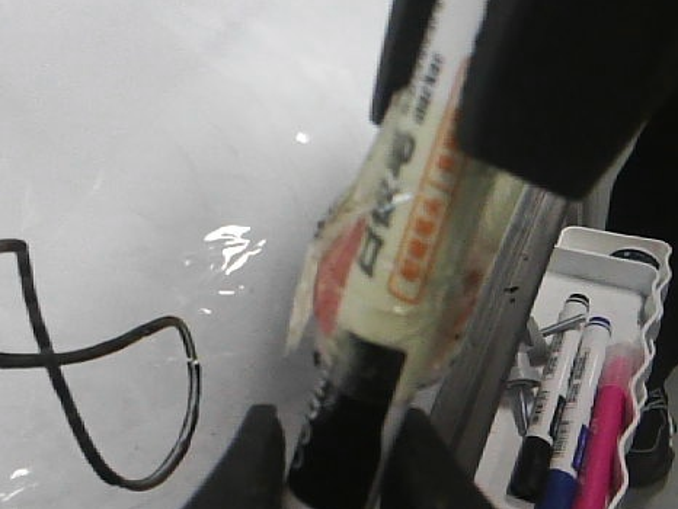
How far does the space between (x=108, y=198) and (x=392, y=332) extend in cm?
11.9

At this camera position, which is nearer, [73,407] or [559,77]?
[559,77]

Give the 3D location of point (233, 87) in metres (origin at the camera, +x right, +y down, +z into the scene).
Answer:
(-0.034, -0.054, 0.232)

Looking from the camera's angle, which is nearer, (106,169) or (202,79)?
(106,169)

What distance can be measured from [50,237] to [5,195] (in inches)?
0.57

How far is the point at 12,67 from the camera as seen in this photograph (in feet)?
0.628

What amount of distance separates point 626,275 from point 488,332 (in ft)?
0.903

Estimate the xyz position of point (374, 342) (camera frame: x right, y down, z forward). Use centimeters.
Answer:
(0.5, 1.2, 10.0)

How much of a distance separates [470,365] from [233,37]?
0.136m

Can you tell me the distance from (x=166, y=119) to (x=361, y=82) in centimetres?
8.5

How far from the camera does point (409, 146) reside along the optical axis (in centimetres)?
9.6

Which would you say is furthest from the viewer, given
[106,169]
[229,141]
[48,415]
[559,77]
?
[229,141]

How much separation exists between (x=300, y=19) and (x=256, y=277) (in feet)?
0.348

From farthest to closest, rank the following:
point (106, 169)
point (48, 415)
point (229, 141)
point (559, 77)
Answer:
point (229, 141)
point (106, 169)
point (48, 415)
point (559, 77)

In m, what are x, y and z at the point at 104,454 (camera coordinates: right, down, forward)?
(-0.055, 0.047, 0.168)

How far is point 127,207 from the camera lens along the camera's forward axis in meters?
0.195

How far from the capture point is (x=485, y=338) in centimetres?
25.0

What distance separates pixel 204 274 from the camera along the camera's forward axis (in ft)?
0.657

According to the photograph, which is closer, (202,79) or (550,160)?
(550,160)

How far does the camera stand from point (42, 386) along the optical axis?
0.166m

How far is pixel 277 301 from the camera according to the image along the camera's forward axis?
0.210 meters

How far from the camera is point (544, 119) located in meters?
0.090

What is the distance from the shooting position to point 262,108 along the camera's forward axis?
0.771ft
